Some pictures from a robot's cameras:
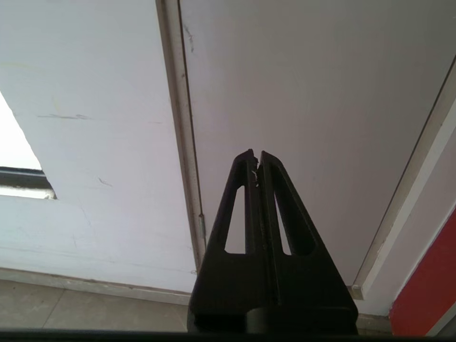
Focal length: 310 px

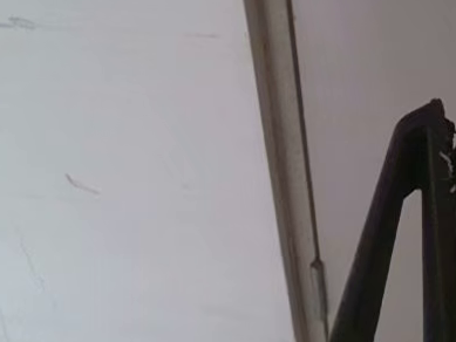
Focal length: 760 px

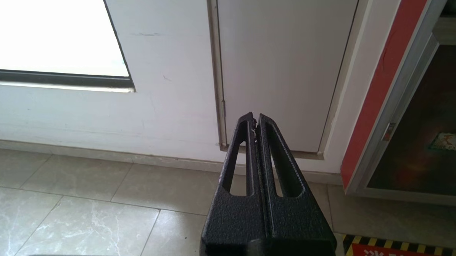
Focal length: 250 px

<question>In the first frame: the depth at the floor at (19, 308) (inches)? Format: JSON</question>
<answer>{"value_in": 47.1}</answer>
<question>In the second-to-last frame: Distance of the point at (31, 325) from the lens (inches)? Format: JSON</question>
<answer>{"value_in": 43.7}</answer>
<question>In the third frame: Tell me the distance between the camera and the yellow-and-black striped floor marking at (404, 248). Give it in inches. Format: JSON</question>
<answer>{"value_in": 43.6}</answer>
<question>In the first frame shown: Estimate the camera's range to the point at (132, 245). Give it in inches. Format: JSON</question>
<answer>{"value_in": 39.8}</answer>
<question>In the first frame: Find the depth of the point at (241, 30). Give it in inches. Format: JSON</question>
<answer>{"value_in": 23.0}</answer>
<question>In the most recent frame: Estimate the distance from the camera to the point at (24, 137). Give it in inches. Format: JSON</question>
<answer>{"value_in": 64.2}</answer>
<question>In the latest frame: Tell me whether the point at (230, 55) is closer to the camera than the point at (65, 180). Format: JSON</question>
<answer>{"value": true}</answer>
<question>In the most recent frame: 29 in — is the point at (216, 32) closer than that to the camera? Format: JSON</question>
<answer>{"value": false}</answer>
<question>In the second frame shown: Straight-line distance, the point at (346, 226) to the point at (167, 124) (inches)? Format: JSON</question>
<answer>{"value_in": 9.1}</answer>
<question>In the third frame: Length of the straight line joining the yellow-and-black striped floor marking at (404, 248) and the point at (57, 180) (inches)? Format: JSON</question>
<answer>{"value_in": 74.6}</answer>
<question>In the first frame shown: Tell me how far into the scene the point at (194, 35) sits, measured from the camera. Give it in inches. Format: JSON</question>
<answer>{"value_in": 23.7}</answer>
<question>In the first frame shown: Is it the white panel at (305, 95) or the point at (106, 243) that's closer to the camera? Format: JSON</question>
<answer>{"value": "white panel at (305, 95)"}</answer>
